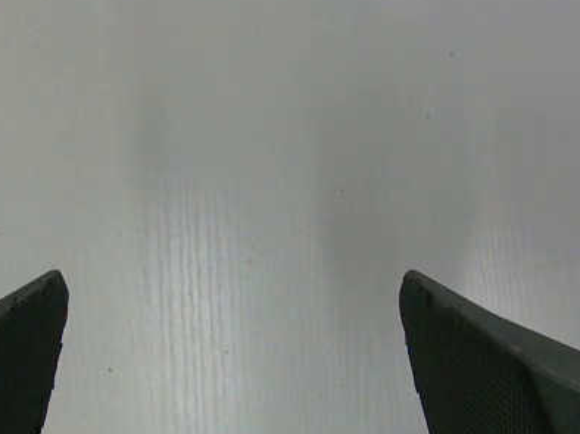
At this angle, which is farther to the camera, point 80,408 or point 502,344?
point 80,408

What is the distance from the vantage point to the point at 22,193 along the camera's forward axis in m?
0.289

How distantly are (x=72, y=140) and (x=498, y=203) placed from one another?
7.98 inches

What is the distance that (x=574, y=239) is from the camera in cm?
24.4

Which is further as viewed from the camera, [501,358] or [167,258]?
[167,258]

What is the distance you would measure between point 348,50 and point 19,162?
17.6 centimetres

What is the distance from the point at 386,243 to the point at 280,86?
0.086 meters

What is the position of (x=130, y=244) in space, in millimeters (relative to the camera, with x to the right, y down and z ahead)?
(-79, 14, 278)

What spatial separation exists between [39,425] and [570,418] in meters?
0.105

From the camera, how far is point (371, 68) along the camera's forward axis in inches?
10.12

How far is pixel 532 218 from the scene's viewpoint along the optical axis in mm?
246

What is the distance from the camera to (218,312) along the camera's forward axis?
10.64 inches

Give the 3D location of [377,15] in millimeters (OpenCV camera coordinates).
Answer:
(38, -89, 256)

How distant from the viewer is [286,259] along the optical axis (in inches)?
10.41

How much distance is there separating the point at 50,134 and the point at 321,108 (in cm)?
13.9

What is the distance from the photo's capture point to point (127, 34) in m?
0.277

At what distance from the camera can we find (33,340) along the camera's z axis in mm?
120

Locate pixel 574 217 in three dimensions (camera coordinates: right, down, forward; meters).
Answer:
(0.115, 0.000, 0.243)

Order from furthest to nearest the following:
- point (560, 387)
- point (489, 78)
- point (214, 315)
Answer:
point (214, 315) → point (489, 78) → point (560, 387)

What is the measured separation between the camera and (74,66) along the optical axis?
0.283 m

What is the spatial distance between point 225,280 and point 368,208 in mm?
74

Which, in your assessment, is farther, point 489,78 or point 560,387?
point 489,78

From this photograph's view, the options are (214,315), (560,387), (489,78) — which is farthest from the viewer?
(214,315)
